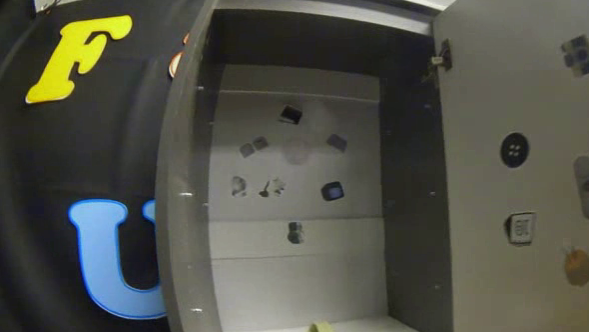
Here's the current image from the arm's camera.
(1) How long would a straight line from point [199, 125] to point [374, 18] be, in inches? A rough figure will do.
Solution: It comes to 12 in.
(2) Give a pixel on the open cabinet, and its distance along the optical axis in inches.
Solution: [301, 177], 26 in
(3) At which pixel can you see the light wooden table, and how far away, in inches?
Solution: I can't tell, because I don't see any light wooden table.
